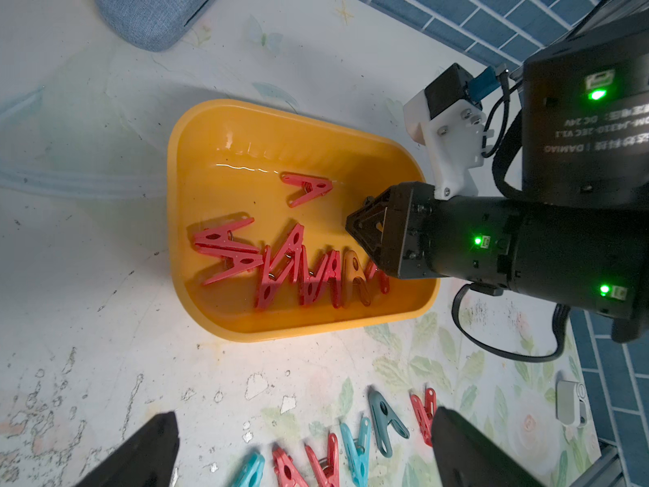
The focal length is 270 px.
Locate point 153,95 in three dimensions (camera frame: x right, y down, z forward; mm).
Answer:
(-152, -121, 236)

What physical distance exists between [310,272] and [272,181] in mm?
94

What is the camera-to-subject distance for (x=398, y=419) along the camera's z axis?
0.283 meters

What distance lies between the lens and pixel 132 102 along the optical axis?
226mm

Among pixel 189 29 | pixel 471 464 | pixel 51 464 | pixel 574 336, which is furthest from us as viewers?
pixel 574 336

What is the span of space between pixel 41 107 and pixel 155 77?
8.7 centimetres

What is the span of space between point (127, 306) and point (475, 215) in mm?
251

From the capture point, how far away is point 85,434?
16.6cm

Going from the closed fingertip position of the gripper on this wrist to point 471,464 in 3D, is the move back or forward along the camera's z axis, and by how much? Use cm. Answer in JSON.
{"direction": "back", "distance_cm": 2.1}

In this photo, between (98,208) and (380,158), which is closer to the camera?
(98,208)

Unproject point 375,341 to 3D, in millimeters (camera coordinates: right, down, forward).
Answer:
(55, 103, 305)

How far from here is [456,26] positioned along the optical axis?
20.91 inches

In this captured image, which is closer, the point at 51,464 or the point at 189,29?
the point at 51,464

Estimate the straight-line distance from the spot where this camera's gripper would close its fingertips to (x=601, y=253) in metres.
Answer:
0.150

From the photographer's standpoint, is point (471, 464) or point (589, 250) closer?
point (471, 464)

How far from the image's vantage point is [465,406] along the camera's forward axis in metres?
0.359

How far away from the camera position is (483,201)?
0.184 m

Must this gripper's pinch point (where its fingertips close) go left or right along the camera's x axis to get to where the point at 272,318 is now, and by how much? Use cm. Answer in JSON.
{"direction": "left", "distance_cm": 3.9}

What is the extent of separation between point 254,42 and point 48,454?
1.238 feet

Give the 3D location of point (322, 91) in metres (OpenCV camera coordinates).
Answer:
(-0.005, -0.172, 0.343)

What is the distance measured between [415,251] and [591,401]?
25.25 inches

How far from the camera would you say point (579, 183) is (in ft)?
0.434

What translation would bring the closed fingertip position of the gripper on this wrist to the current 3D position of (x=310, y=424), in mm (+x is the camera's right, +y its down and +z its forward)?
(-6, 104, 155)

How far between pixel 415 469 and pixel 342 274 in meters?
0.218

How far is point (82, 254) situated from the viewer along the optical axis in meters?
0.187

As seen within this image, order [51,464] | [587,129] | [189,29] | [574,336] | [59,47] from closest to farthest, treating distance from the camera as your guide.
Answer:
1. [587,129]
2. [51,464]
3. [59,47]
4. [189,29]
5. [574,336]

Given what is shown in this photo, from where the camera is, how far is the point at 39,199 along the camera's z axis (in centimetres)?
18.1
